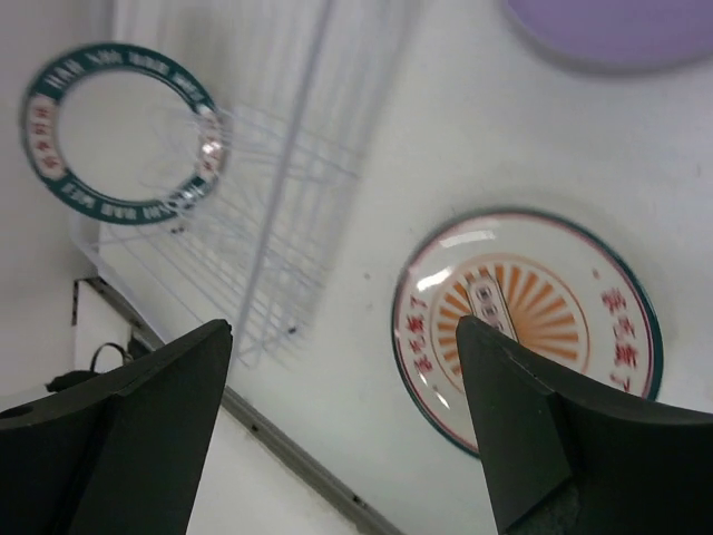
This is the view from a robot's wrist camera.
Measure the sideways offset of the dish rack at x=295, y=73 from the jaws. A rough figure will do. Say it as you would aloud.
Answer: fifty-three millimetres to the left
After going 680 millimetres forward, am I still short of the dish rack? True or false?
Answer: false
